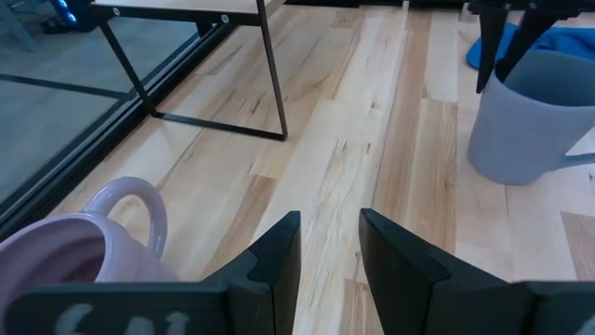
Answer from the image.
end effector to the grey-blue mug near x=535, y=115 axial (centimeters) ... 14
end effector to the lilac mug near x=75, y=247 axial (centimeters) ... 7
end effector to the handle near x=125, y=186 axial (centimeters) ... 10
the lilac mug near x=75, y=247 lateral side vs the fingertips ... left
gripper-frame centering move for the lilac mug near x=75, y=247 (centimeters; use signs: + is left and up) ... [16, -6]
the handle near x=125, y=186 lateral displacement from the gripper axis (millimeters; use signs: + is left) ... 138
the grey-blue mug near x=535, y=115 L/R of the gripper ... right
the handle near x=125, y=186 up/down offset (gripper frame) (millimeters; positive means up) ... -30
